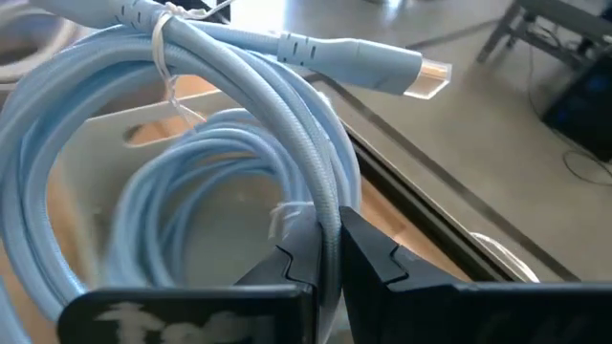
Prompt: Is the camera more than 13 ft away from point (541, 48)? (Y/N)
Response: N

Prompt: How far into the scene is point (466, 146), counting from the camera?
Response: 6.2 ft

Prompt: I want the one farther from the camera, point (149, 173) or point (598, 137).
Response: point (598, 137)

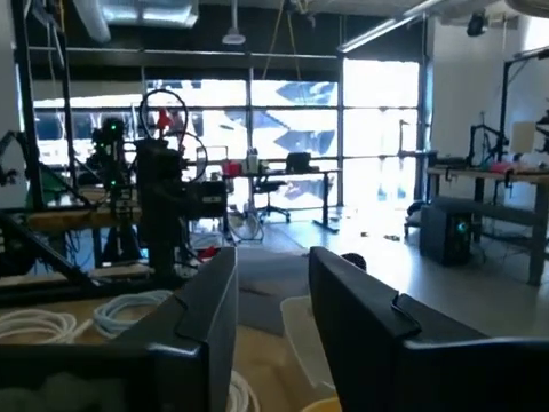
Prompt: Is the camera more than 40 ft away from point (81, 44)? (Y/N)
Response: N

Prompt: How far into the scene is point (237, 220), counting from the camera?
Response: 16.3 ft

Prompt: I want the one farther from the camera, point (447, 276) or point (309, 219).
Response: point (309, 219)

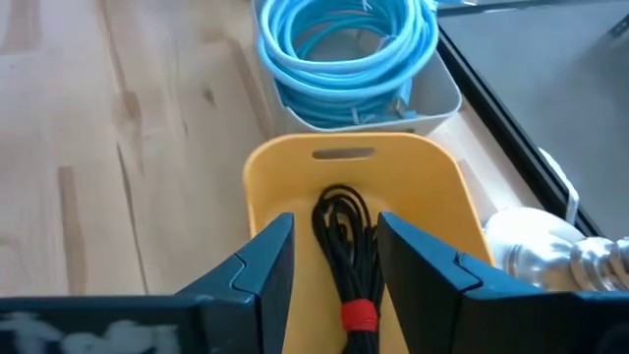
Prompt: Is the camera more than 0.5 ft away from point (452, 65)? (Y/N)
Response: Y

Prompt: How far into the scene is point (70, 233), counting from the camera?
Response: 0.7 ft

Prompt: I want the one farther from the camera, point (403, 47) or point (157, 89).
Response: point (157, 89)

